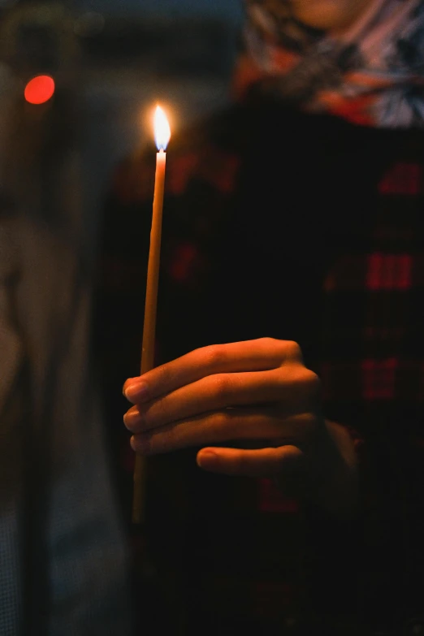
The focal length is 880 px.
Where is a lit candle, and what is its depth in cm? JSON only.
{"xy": [152, 292], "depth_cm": 41.6}
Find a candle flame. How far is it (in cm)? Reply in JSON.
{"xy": [161, 129], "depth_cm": 44.7}
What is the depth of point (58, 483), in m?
0.551
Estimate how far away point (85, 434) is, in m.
0.571
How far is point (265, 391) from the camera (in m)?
0.497
